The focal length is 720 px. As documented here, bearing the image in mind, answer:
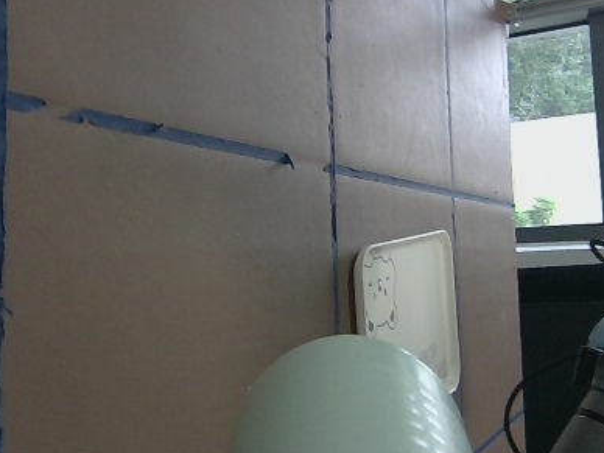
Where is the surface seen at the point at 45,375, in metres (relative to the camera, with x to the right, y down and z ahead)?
(-0.141, 0.082, 0.400)

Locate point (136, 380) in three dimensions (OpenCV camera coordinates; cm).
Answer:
(-10.5, 9.7, 46.0)

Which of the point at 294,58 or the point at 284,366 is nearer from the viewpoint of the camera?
the point at 284,366

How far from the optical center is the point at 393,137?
2.862 ft

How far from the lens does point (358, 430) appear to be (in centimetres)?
14.9

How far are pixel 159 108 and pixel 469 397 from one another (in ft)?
2.514

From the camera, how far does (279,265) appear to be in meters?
0.622

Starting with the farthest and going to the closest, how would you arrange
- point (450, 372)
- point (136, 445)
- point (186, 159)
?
point (450, 372) → point (186, 159) → point (136, 445)

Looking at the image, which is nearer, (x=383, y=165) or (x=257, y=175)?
(x=257, y=175)

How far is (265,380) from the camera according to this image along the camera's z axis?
18.2 centimetres

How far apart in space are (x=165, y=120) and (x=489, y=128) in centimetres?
89.9

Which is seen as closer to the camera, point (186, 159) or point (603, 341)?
point (186, 159)

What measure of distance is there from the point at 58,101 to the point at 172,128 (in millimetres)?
100

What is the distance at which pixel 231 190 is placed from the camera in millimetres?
564

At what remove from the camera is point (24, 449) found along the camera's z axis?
38.4 cm

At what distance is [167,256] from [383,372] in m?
0.340

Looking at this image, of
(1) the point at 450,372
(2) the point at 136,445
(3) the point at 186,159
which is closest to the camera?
(2) the point at 136,445

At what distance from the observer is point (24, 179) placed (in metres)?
0.393

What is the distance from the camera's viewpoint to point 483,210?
1221 mm

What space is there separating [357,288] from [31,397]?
0.417 metres

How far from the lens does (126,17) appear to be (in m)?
0.471

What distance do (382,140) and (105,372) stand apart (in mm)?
493

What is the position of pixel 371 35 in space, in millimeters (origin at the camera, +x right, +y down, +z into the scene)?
(80, -221, 831)
